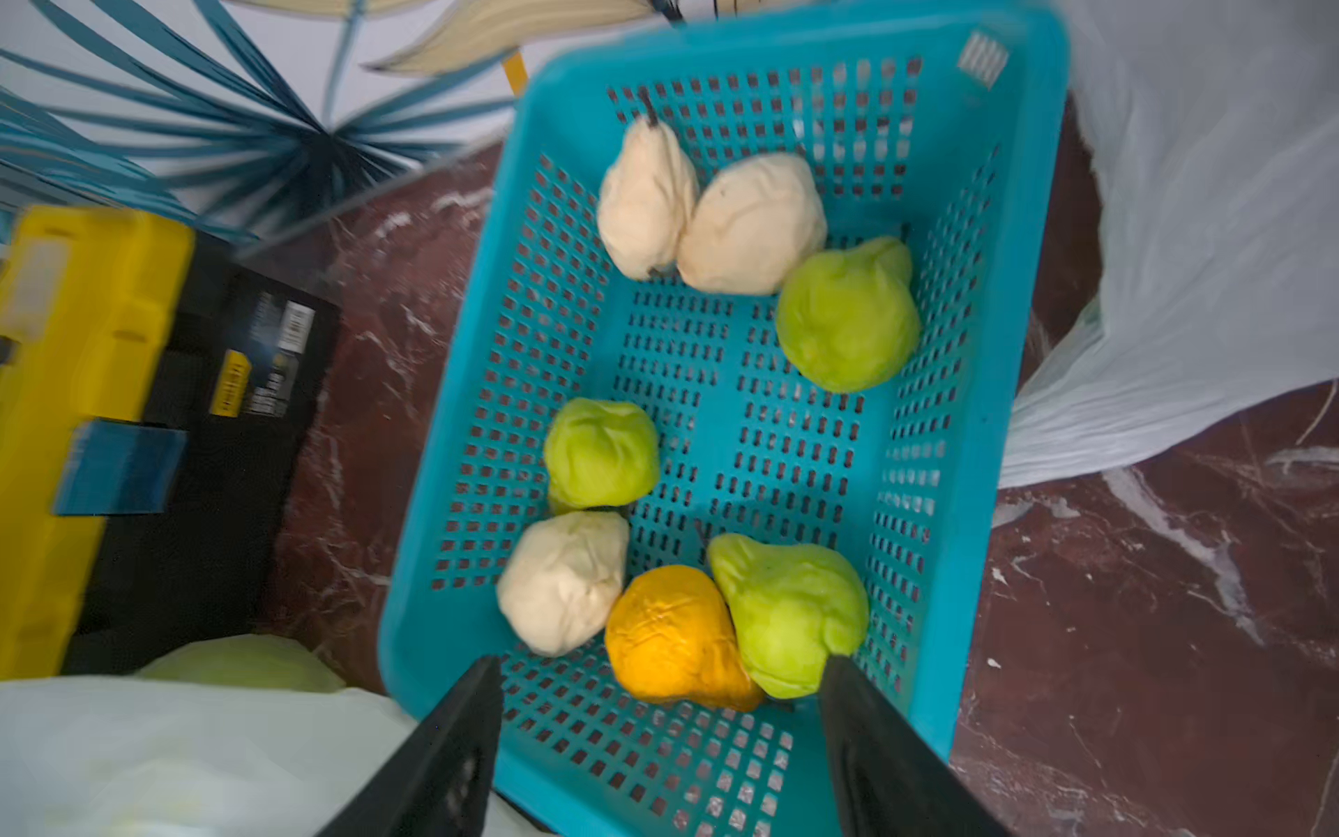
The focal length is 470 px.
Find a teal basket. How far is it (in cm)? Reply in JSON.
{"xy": [913, 97], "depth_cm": 22.0}
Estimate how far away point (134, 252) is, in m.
0.341
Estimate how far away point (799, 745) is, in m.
0.248
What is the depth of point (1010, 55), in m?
0.184
